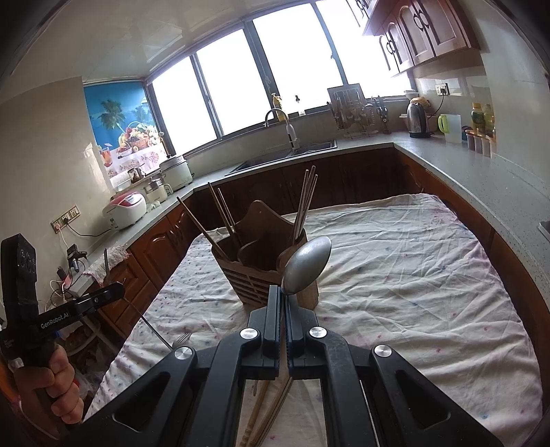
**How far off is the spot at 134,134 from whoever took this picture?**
I'd say 170.6 centimeters.

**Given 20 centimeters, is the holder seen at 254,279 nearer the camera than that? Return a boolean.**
false

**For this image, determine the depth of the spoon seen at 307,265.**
About 10.5 centimeters.

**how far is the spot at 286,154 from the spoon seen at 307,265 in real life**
approx 157.4 centimeters

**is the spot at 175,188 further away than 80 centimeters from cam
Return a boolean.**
true

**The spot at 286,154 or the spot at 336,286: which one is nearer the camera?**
Looks like the spot at 336,286.

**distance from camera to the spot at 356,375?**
The camera is 5.1 centimeters from the spot at 356,375.

